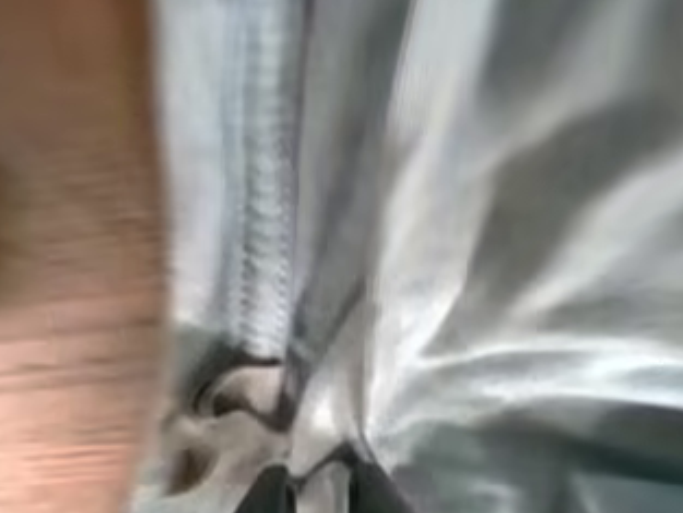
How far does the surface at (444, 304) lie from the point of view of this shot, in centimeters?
12 centimeters

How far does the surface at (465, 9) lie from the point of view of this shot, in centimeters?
10 centimeters

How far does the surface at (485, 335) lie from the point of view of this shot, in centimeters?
12 centimeters

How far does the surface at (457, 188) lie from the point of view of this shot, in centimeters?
11 centimeters

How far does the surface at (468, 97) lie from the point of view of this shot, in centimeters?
11 centimeters

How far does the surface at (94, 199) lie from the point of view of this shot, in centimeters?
12 centimeters

